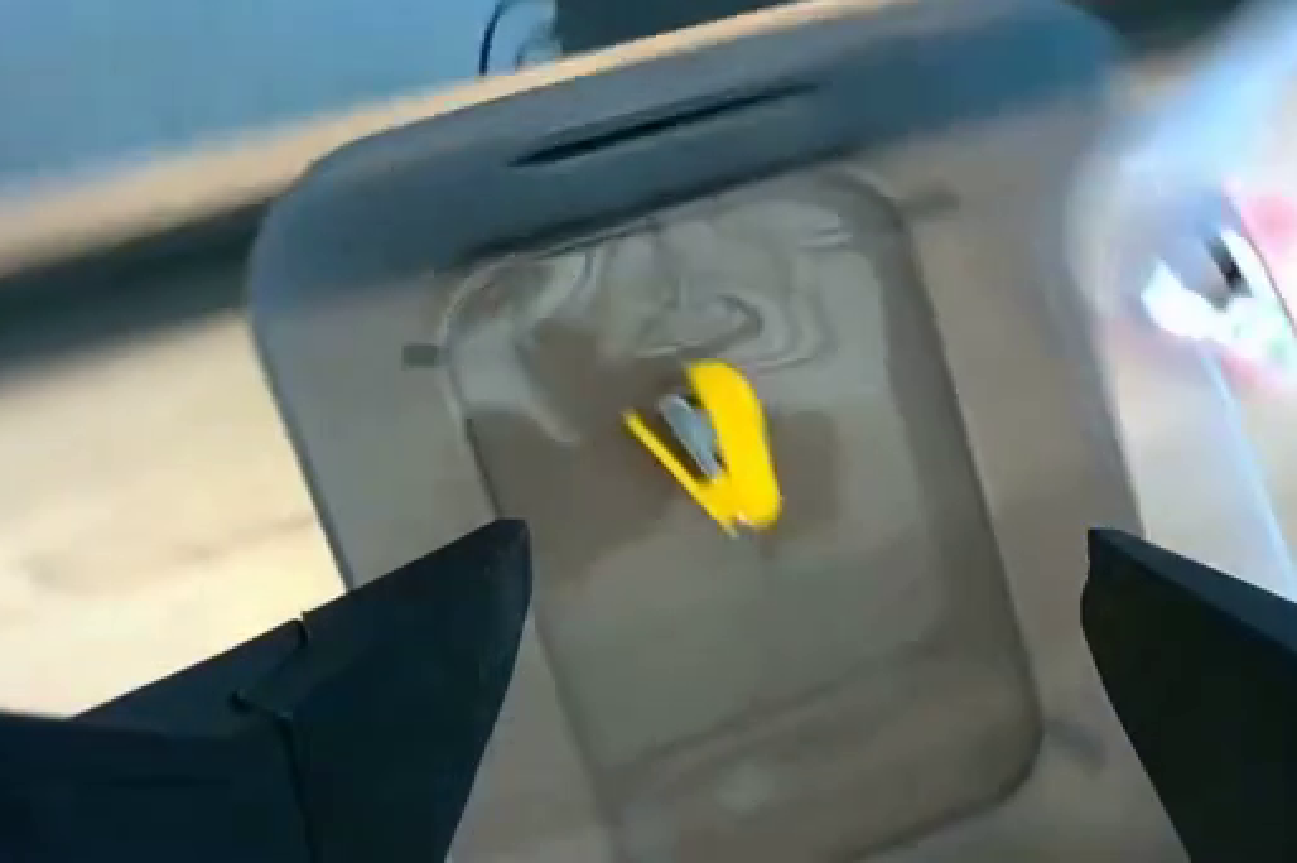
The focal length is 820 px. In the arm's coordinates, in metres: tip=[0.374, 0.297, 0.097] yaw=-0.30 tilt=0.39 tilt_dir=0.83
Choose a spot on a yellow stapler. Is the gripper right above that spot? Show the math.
Yellow stapler: at (715, 450)
Going straight down, the gripper lands at: (709, 500)
Gap right in the picture ≈ 0.002 m
Gap up in the picture ≈ 0.012 m
Picture right, in the arm's axes = (cos(yaw), sin(yaw)) = (cos(-0.30), sin(-0.30)) = (0.955, -0.296)
Picture up, in the arm's axes = (-sin(yaw), cos(yaw)) = (0.296, 0.955)
Move = gap right * picture right + gap up * picture up = 0.002 * (0.955, -0.296) + 0.012 * (0.296, 0.955) = (0.005, 0.011) m
New position = tip + move = (0.374, 0.297) + (0.005, 0.011) = (0.379, 0.308) m
Length of the move = sqrt(0.005^2 + 0.011^2) = 0.012 m
Lined up (within 0.02 m)? 0.012 < 0.02, so yes
